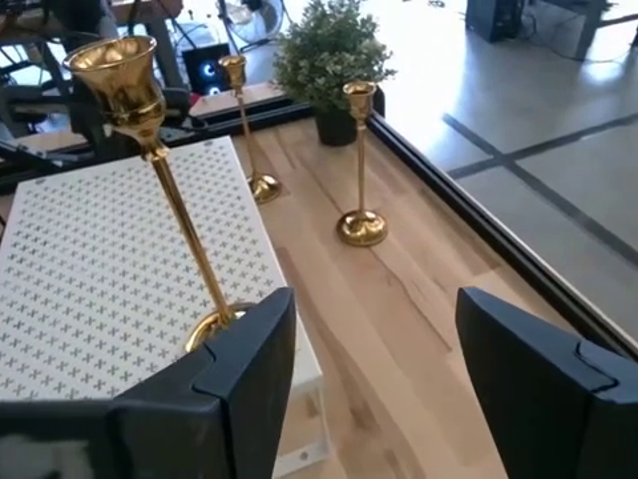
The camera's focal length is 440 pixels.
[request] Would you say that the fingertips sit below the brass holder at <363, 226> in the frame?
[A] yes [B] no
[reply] A
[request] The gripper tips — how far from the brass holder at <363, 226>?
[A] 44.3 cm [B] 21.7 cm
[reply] A
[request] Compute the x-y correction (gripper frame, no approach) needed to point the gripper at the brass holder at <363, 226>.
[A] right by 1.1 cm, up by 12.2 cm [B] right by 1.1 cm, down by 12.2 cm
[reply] B
